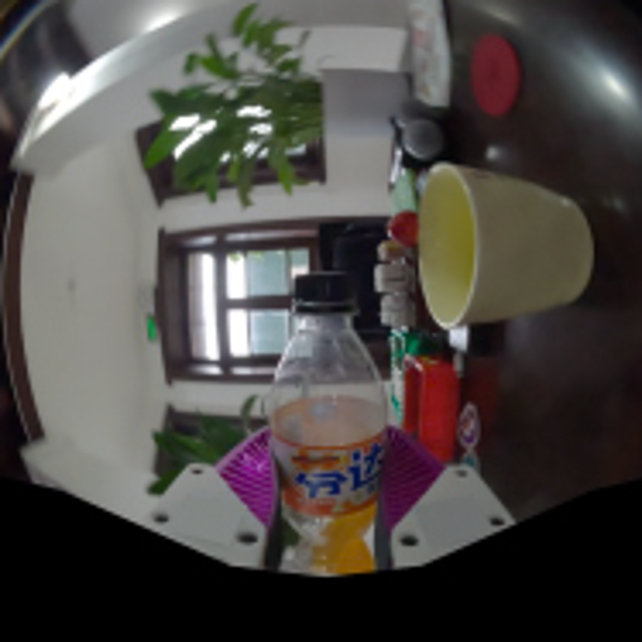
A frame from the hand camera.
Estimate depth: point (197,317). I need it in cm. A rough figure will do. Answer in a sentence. The distance between the lens and point (197,317) is 388 centimetres.
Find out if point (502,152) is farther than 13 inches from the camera No
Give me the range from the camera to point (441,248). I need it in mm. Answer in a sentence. The camera is separated from point (441,248) by 186 millimetres.
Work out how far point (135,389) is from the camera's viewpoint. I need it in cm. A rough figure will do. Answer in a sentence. From where the picture was taken, point (135,389) is about 329 centimetres away.
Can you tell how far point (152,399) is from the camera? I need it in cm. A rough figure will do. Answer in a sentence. Relative to the camera, point (152,399) sits at a depth of 367 centimetres.
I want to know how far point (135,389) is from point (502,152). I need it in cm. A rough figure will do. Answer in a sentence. A string stretched from point (135,389) to point (502,152) would measure 416 centimetres.
